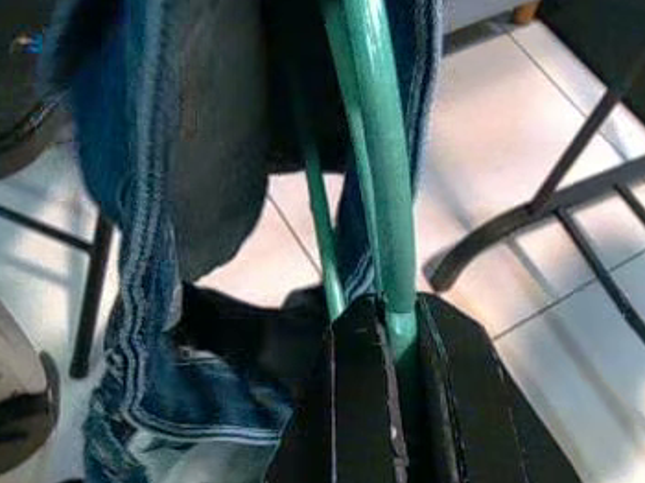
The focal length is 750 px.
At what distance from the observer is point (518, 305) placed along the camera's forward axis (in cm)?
96.5

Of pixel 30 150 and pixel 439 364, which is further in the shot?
pixel 30 150

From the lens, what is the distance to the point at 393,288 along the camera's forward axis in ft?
0.30

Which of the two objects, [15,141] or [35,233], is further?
[35,233]

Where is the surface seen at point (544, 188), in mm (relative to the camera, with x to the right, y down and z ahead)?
(291, -70, 970)

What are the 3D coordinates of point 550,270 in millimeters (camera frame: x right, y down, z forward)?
(305, 38, 996)

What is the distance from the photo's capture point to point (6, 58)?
0.64 m

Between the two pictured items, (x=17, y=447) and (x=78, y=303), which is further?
(x=78, y=303)

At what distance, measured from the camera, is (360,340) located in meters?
0.09

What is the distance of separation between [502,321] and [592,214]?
0.748 feet

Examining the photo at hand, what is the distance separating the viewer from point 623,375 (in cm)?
92.3

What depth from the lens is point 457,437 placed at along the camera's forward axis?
7.5cm

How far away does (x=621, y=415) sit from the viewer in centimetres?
89.3

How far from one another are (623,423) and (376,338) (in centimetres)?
90.1

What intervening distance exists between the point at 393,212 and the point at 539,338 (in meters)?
0.90

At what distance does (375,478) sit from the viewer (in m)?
0.07
